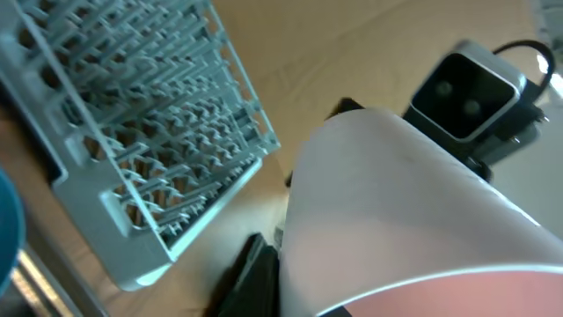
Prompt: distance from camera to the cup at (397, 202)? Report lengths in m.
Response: About 0.066 m

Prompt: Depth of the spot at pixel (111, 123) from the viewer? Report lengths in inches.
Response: About 16.8 in

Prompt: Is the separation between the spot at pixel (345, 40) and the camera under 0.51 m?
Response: No

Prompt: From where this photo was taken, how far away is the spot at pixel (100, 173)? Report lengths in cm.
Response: About 31.6 cm

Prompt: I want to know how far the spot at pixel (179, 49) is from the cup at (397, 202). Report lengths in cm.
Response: About 64.2 cm

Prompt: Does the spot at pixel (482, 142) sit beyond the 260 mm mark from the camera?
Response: No

